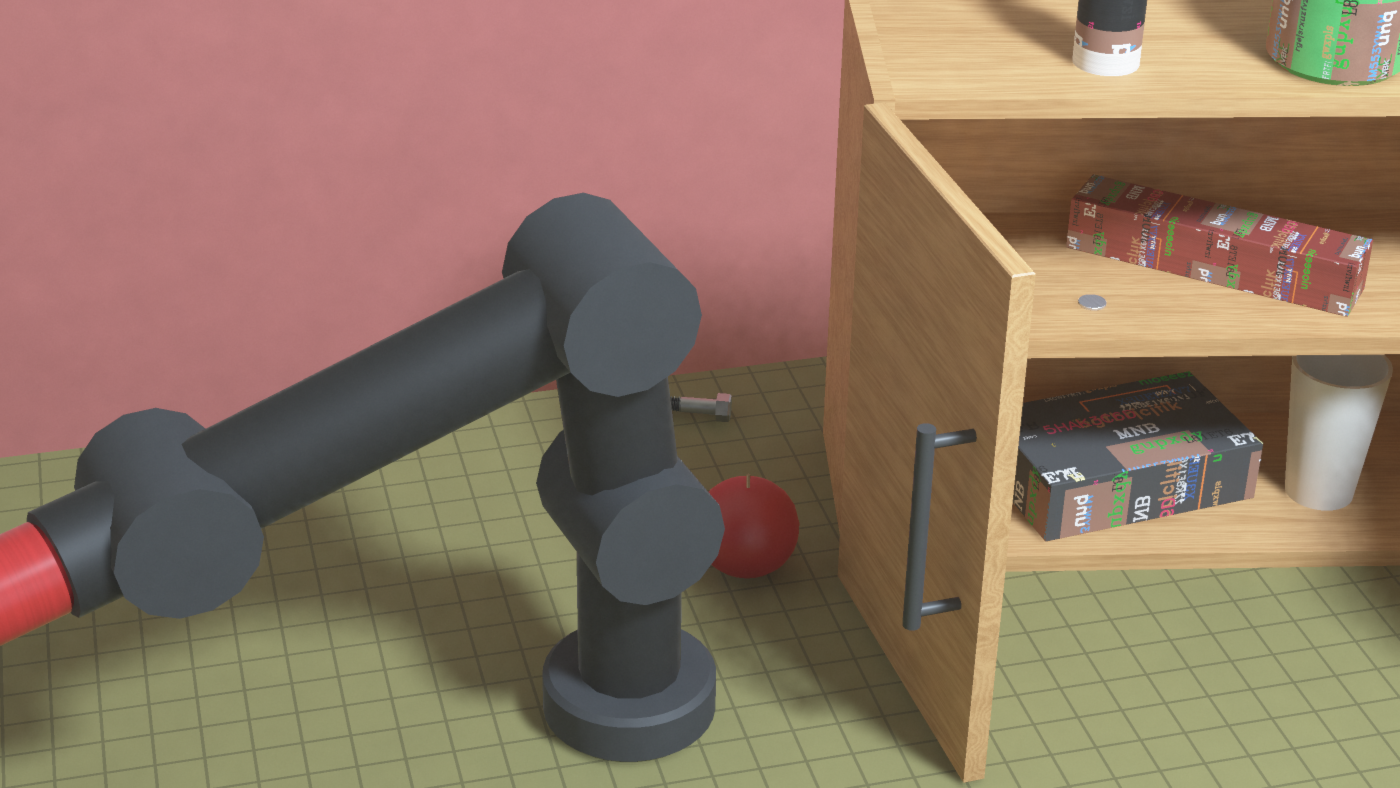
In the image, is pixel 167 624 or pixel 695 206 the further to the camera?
pixel 695 206

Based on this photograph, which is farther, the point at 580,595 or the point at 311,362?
the point at 311,362

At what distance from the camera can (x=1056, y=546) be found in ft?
5.504

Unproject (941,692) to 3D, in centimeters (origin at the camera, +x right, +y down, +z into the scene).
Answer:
(15.0, 18.6, 149.5)

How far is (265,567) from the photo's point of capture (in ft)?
5.463

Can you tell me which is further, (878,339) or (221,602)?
(878,339)

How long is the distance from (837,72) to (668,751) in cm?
87.9

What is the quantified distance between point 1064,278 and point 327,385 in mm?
557

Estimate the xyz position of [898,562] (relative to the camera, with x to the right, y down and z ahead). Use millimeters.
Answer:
(127, 108, 1536)

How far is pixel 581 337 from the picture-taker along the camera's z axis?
132.1 cm

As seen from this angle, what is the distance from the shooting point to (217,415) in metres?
2.215

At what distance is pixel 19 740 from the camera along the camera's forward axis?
1506 millimetres

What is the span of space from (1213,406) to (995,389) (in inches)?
18.06

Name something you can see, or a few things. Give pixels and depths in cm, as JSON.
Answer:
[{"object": "coin", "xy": [1092, 302], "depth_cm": 161.5}]

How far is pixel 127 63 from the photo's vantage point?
2.017 metres

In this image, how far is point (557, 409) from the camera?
184.3 centimetres

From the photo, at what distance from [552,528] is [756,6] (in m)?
0.633

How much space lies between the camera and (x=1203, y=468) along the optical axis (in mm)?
1698
